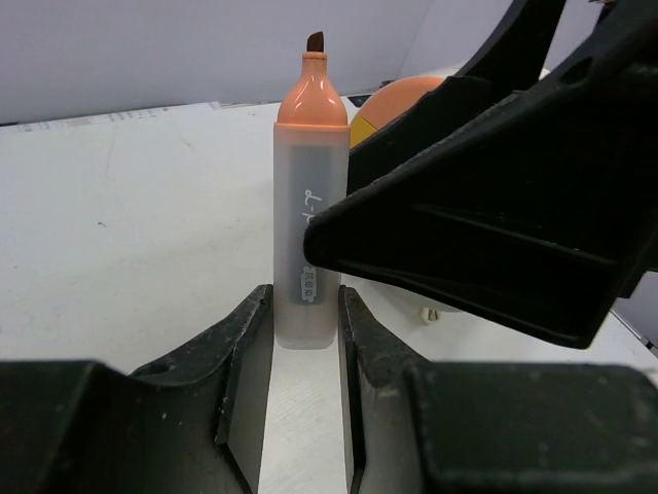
[request] I'd like to know how much farther pixel [98, 98] is than pixel [536, 113] from where the camera is. Tell me briefly.
[reply] by 459 mm
[request] What's the distance from my viewpoint to pixel [162, 389]? Tell me briefly.
[reply] Its depth is about 47 mm.
[request] Quick one: depth of pixel [542, 167]? Tell me briefly.
[reply] Somewhere near 94 mm.
[request] camera distance: pixel [195, 205] less than pixel [289, 156]?
[reply] No
[request] Pixel [85, 26] — depth? Tell me briefly.
[reply] About 471 mm from the camera.
[request] So how far is pixel [542, 167] from pixel [536, 113]? Tell me briefly.
[reply] ~13 mm
